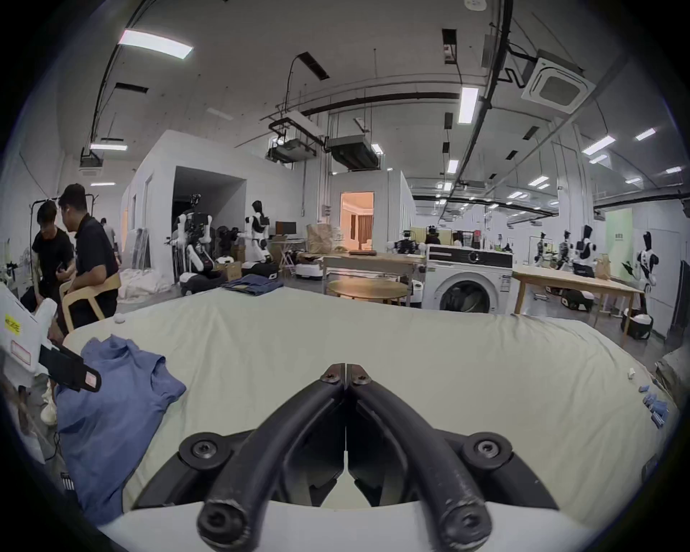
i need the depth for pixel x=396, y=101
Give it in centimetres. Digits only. 450.3
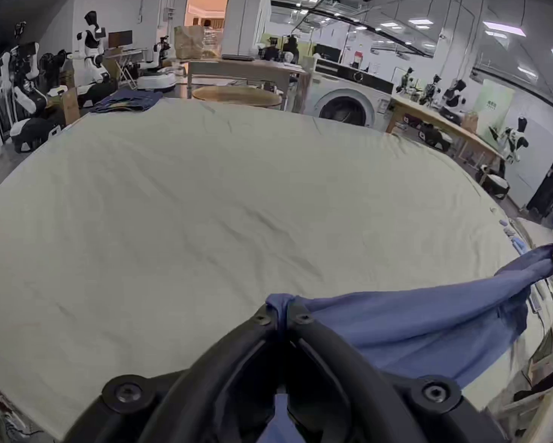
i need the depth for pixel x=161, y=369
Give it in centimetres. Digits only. 17.6
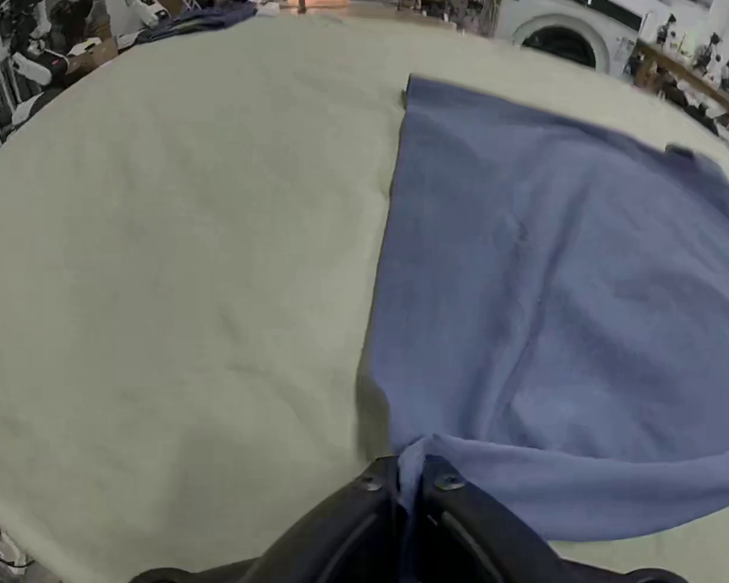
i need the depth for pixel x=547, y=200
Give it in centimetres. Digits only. 25.1
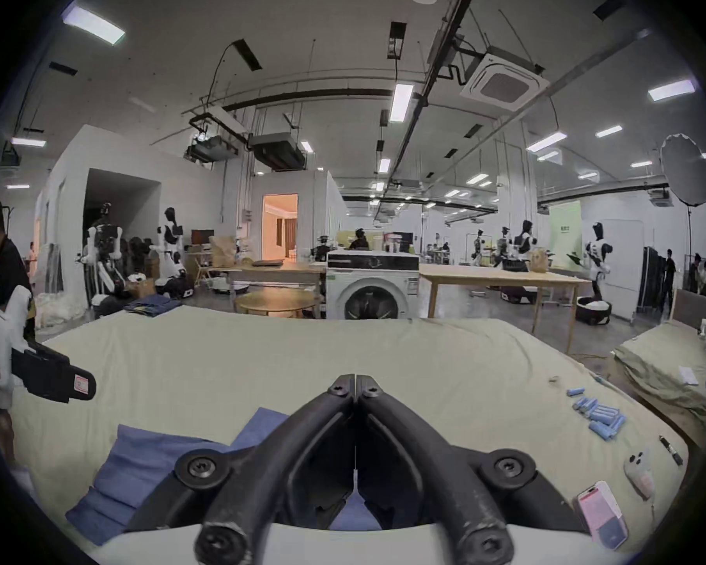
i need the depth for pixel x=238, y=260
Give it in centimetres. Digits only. 173.9
